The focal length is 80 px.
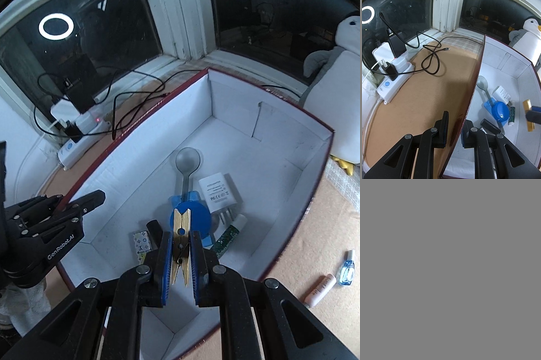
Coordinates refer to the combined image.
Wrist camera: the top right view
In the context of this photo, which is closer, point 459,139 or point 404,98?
point 459,139

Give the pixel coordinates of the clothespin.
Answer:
[526, 106]

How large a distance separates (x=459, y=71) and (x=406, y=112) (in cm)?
17.8

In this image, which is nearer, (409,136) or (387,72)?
(409,136)

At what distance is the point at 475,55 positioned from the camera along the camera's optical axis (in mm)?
298

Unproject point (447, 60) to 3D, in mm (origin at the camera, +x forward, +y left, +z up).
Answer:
(264, 12, 93)

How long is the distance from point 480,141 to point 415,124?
0.14 meters

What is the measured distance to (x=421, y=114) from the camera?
17.2 centimetres

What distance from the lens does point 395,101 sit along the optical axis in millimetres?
178

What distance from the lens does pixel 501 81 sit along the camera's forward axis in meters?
0.24

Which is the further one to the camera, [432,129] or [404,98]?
[404,98]

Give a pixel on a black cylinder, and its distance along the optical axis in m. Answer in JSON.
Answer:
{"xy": [489, 124], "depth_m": 0.157}

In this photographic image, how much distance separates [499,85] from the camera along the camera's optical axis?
233 millimetres

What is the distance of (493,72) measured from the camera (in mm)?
258

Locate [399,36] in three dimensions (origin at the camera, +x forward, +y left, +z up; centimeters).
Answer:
(14.2, 12.1, 12.2)

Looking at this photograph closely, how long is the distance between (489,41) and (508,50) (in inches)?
2.54

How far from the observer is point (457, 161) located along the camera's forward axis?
124 mm

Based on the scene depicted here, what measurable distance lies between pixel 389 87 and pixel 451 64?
0.617 feet

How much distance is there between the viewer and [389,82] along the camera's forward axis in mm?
173
